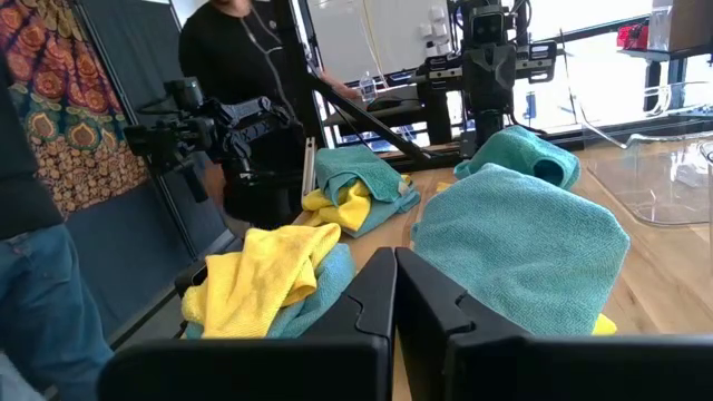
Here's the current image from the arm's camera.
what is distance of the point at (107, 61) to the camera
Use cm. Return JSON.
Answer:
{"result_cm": 179.5}
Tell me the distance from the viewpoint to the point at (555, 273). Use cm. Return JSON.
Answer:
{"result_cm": 26.1}
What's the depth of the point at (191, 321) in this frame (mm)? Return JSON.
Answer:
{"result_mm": 339}
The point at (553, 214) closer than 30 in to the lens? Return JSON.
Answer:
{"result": true}
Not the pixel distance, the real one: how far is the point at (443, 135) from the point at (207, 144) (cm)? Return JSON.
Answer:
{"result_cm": 69.1}
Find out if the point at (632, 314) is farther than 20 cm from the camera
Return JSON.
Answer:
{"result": true}
